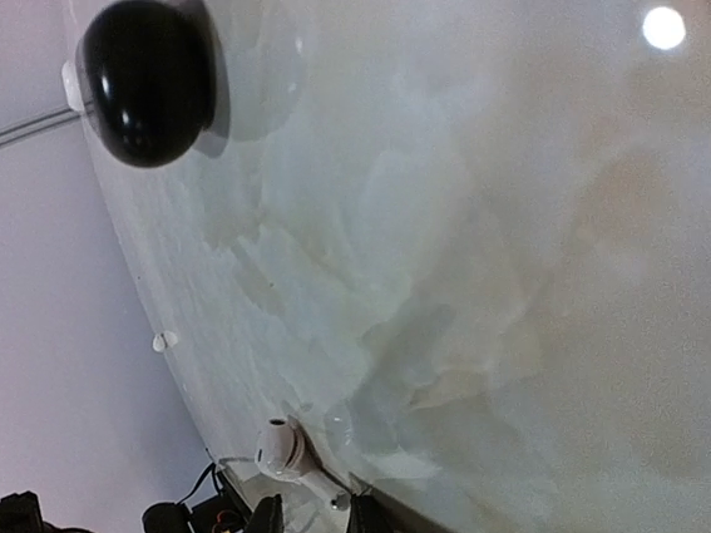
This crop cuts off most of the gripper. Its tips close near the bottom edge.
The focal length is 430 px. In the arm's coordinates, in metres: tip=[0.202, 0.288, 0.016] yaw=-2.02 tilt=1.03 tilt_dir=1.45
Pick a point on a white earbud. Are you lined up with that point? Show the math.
White earbud: pixel (286, 449)
Where the gripper would land, going straight down: (343, 498)
Gap right in the image: about -0.022 m
Gap up in the image: about -0.005 m, ignoring height (the point only appears above the landing spot because of the viewpoint)
Image right, in the arm's axes = (cos(yaw), sin(yaw)) = (cos(-2.02), sin(-2.02)) = (-0.434, -0.901)
Image up, in the arm's axes = (-sin(yaw), cos(yaw)) = (0.901, -0.434)
Move = gap right * image right + gap up * image up = -0.022 * (-0.434, -0.901) + (-0.005) * (0.901, -0.434) = (0.005, 0.022) m
New position = tip + move = (0.202, 0.288) + (0.005, 0.022) = (0.207, 0.310) m
Distance to move = sqrt(0.005^2 + 0.022^2) = 0.023 m
Lined up (within 0.02 m)? 0.023 >= 0.02, so no
